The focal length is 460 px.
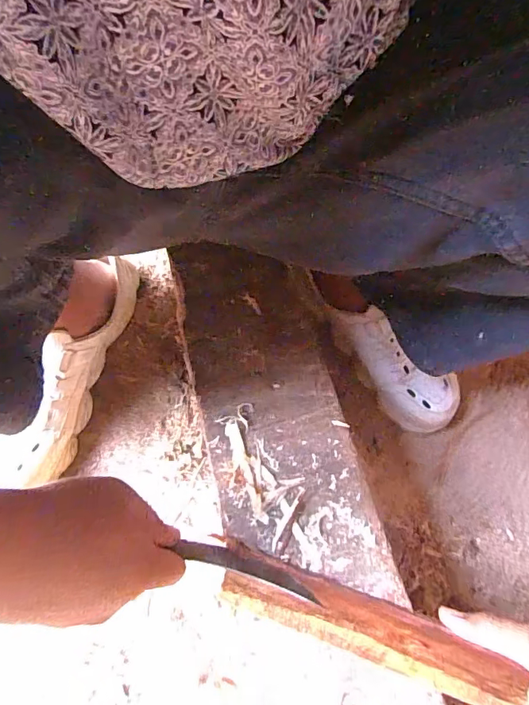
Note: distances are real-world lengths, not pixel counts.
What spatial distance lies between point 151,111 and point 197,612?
0.409 metres

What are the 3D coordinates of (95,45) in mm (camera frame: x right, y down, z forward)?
(-71, -129, 184)

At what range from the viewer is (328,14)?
0.187 meters

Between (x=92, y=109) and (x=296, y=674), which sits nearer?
(x=92, y=109)

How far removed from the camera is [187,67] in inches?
8.18

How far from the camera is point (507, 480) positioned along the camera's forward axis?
557 millimetres

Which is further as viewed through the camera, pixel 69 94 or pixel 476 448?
pixel 476 448

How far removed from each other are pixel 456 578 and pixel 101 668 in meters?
0.345

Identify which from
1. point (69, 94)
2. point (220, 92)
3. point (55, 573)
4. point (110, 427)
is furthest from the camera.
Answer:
point (110, 427)

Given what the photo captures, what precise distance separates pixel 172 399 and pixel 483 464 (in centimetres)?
37.5

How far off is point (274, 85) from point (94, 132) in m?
0.085

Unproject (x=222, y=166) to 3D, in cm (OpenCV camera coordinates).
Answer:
(-2.4, -10.6, 25.5)

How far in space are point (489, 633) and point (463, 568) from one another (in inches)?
7.84

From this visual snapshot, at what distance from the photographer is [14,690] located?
16.54 inches

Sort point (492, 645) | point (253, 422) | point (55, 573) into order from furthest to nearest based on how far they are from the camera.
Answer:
point (253, 422), point (492, 645), point (55, 573)

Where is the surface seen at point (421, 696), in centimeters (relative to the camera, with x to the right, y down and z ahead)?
(9.9, 21.6, 31.1)

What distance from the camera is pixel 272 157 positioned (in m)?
0.272

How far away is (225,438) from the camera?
1.266 ft

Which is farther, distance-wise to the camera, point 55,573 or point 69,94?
point 55,573

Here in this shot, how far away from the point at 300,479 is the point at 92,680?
25.6 cm

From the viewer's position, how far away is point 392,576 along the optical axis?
0.340m

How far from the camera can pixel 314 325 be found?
16.52 inches

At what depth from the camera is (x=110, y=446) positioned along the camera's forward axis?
49.9 centimetres
